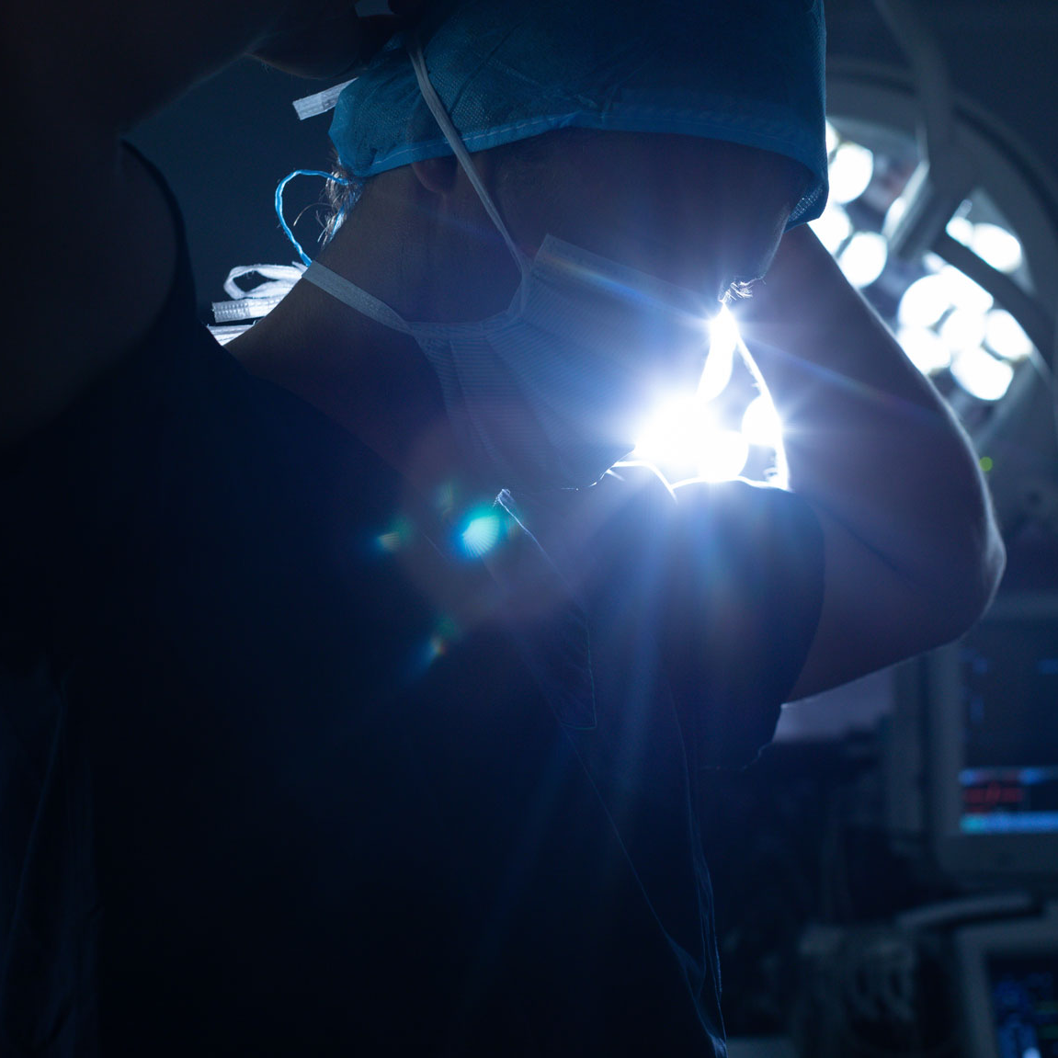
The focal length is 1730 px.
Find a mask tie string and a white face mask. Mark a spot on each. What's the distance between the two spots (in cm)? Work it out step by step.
Mask tie string: at (461, 150), depth ~ 85.4 cm
White face mask: at (550, 352), depth ~ 87.1 cm
Gap in the image plane ~ 10.8 cm
Depth gap = 87.1 - 85.4 = 1.7 cm
Total distance = sqrt(gap in the image plane**2 + depth gap**2) = sqrt(10.8**2 + 1.7**2) = 10.9 cm
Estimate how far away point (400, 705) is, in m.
0.780
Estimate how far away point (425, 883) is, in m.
0.764
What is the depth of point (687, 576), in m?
1.009
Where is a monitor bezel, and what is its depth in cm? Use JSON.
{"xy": [1052, 847], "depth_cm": 159.6}
